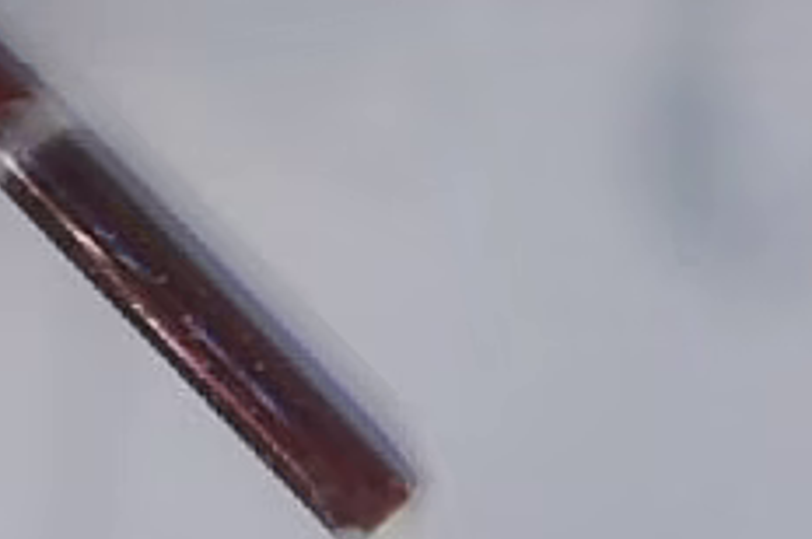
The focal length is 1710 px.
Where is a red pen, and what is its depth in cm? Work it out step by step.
Location: (106, 225)
Edge pixels: (96, 281), (167, 214)
Apparent size = sqrt((167 - 96)^2 + (281 - 214)^2) = 98 px
Real size ≈ 1.7 cm
Depth = focal length * real size / apparent size = 1710 * 1.7 / 98 = 29.7 cm
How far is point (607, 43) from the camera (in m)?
0.28
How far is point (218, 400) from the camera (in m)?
0.30
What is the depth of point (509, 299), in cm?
29.0
